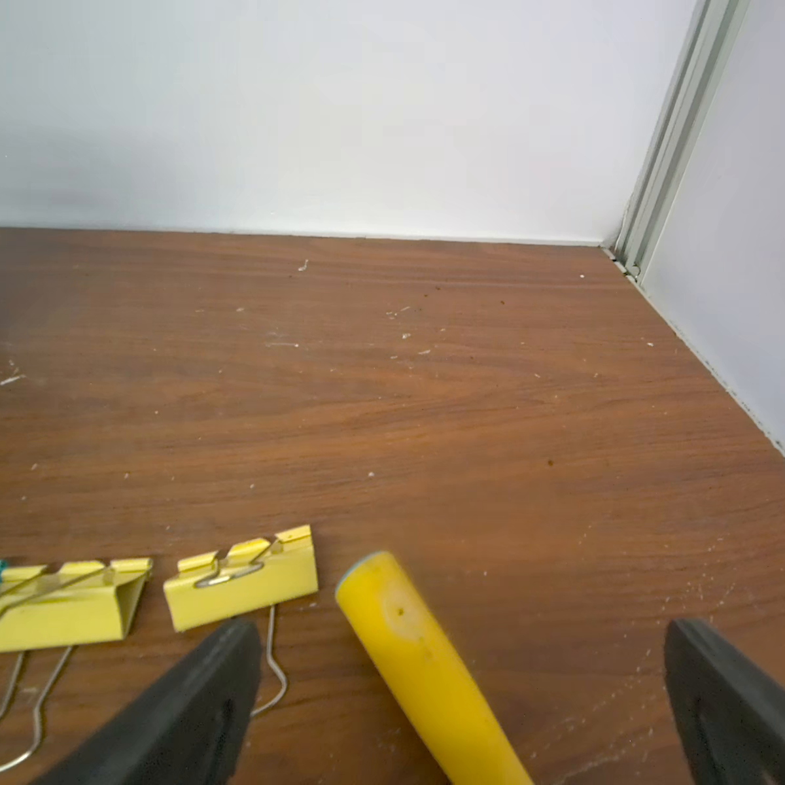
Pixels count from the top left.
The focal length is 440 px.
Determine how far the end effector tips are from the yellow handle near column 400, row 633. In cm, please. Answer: That's about 6.0 centimeters.
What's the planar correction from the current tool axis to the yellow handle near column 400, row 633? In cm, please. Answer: It's 1.6 centimeters left and 4.5 centimeters down.
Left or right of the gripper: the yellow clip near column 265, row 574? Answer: I'd say left.
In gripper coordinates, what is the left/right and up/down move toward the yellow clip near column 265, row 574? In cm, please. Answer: It's 7.2 centimeters left and 4.7 centimeters down in the gripper's frame.
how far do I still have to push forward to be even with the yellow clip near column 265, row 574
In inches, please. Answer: 2.4 inches forward.
